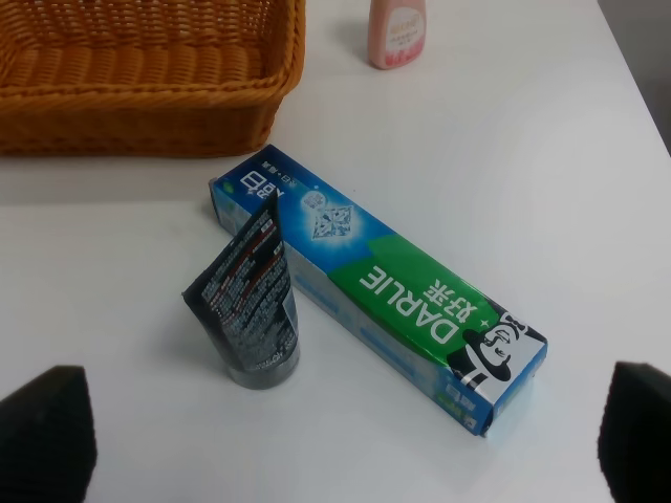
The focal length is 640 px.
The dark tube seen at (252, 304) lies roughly 21.5 centimeters from the fingertips.
